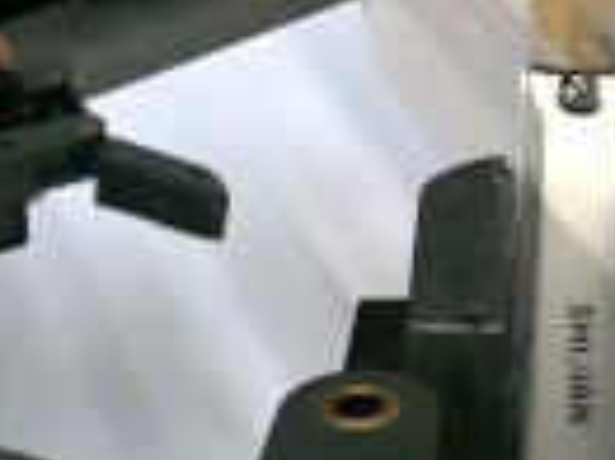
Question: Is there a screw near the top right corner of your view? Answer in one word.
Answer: Yes

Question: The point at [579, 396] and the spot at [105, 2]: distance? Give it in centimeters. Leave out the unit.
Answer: 150.0

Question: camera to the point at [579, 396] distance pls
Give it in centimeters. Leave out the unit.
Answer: 8.0

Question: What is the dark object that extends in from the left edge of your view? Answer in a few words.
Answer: A dark gripper finger

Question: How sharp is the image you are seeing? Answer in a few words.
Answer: Blurry and low resolution

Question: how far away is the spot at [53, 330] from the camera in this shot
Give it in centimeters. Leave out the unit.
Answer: 41.1

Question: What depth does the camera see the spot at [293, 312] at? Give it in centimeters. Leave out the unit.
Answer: 39.9

